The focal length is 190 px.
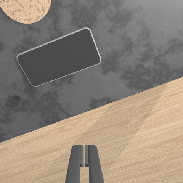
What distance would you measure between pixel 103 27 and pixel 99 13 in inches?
0.96

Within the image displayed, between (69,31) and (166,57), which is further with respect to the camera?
(166,57)

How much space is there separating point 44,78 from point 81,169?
4.370 ft

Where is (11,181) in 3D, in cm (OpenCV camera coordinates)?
(-66.4, 74.6, 159.1)

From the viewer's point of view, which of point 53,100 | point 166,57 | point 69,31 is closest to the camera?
point 69,31

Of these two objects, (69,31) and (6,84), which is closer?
(69,31)

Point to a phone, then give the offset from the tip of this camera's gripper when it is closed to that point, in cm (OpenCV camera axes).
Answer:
(60, 57), offset (-5.4, -10.6, 21.8)

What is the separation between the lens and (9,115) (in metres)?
0.43

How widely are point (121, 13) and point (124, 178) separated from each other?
1.54 m

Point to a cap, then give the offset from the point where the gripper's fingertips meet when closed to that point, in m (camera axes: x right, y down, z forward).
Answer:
(15, 101), offset (-0.154, -0.022, 0.252)

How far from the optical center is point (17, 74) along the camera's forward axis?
15.24 inches

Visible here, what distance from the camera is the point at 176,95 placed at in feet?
4.09

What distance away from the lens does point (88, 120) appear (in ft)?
4.35

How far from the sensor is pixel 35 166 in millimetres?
1517

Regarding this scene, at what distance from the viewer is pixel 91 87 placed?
40.5 cm

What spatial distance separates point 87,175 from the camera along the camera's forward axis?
1575mm

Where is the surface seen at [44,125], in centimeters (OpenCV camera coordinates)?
(-11.1, 8.0, 44.8)

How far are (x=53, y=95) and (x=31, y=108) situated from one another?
0.06 metres

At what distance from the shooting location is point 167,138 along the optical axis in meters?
1.41
